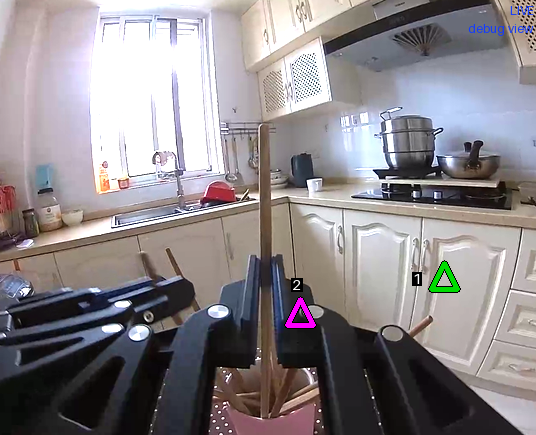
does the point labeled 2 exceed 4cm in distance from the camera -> Yes
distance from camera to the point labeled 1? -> 77.6cm
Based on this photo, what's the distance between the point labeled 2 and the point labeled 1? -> 97.0cm
